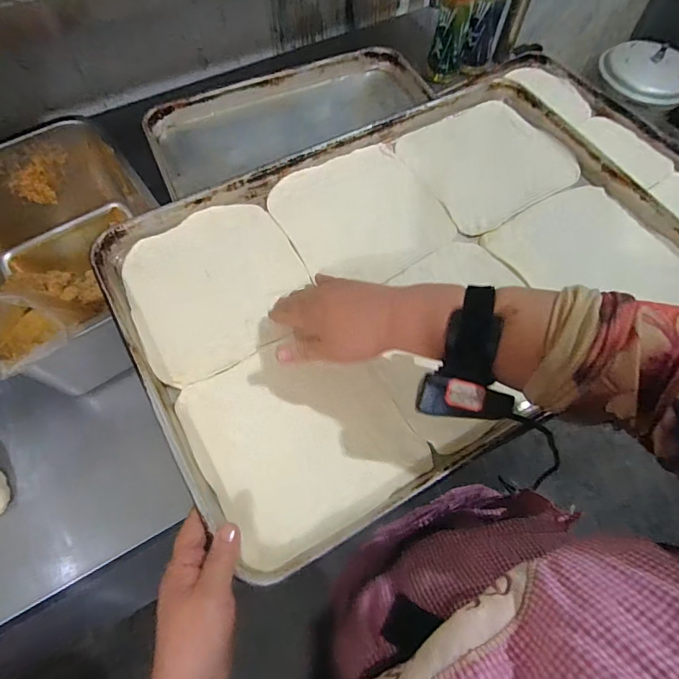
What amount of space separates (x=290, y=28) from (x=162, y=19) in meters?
0.271

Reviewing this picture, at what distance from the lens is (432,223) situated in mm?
520

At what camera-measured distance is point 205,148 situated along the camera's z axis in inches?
23.90

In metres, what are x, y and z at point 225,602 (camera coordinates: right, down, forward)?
(-0.082, 0.190, 0.298)

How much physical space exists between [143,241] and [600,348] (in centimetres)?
46.3

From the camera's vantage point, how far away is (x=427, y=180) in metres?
0.551

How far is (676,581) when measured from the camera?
0.690 ft

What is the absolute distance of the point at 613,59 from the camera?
1333mm

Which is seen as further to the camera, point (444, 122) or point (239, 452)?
point (444, 122)

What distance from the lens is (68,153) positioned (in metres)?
0.650

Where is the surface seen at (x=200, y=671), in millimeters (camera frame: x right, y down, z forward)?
(-93, 223, 276)

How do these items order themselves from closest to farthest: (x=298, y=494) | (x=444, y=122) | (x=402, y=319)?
(x=402, y=319) → (x=298, y=494) → (x=444, y=122)

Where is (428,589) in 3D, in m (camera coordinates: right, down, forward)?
(0.070, 0.197, 0.324)

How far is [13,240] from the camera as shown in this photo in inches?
28.92

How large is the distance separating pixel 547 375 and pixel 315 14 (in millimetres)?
1024

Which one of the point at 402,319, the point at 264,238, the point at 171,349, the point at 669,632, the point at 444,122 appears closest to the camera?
the point at 669,632

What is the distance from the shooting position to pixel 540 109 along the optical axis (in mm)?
592

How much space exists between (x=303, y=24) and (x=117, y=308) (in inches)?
34.32

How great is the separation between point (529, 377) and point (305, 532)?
223 mm

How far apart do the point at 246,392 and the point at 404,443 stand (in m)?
0.159

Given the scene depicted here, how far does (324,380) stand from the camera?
0.417 meters

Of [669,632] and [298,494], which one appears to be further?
[298,494]

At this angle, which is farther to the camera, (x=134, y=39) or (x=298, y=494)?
(x=134, y=39)
